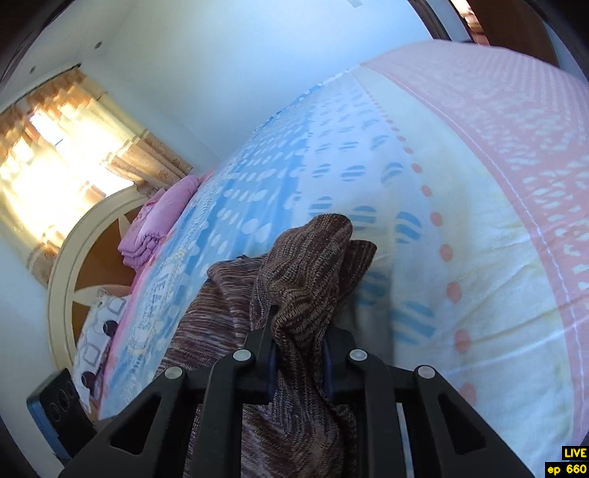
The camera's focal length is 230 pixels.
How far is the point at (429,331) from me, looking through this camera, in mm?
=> 104 mm
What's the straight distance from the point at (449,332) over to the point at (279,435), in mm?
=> 104 mm
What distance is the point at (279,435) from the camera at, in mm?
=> 84 mm
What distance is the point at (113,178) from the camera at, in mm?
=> 1060 mm
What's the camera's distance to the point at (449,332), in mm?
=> 96 mm
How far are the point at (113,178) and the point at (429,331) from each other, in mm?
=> 1694 mm
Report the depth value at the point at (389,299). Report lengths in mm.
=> 134 mm
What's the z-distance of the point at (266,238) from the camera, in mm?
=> 301 mm
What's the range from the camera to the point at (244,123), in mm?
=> 1820 mm
